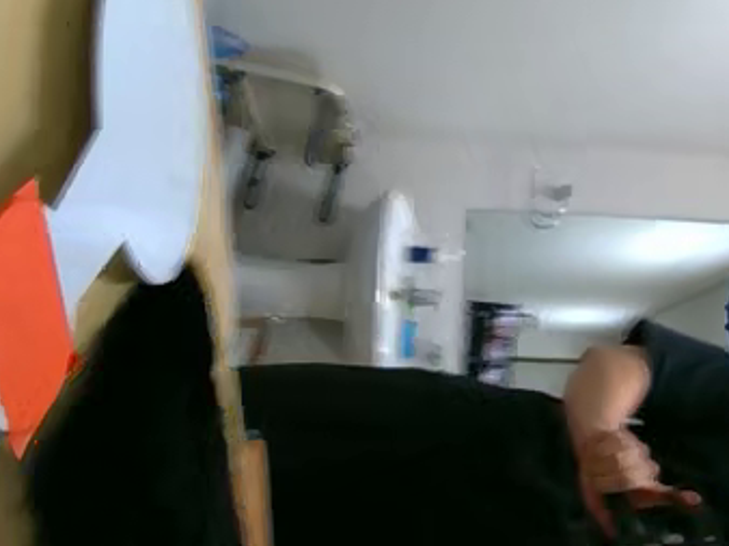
[request] I need to know which is nearer the camera, the orange-red handle at pixel column 18, row 309 or the white paddle at pixel column 145, row 98. Answer in a sentence.
[reply] Between the orange-red handle at pixel column 18, row 309 and the white paddle at pixel column 145, row 98, the lens is nearest to the orange-red handle.
[request] Checking: how far is point column 367, row 7 from my camera right now? Report lengths in m. Answer in a sentence.
[reply] The estimated depth of point column 367, row 7 from the camera is 1.85 m.
[request] From where this photo was taken, how far away is point column 16, row 311? Report lengths in m. Tell me briefly.
[reply] Point column 16, row 311 sits 0.11 m from the camera.
[request] Determine whether point column 167, row 411 is positioned at a distance of less than 0.09 m from the camera.
[reply] no
[request] Quick check: how far is the white paddle at pixel column 145, row 98 from the orange-red handle at pixel column 18, row 309? Report lengths in m. Answer in a sentence.
[reply] From the white paddle at pixel column 145, row 98 to the orange-red handle at pixel column 18, row 309 it is 0.07 m.
[request] Along the viewing direction, how far away is point column 249, row 167? Report lengths in m. Use a full sentence.
[reply] The camera's distance to point column 249, row 167 comes out to 2.54 m.
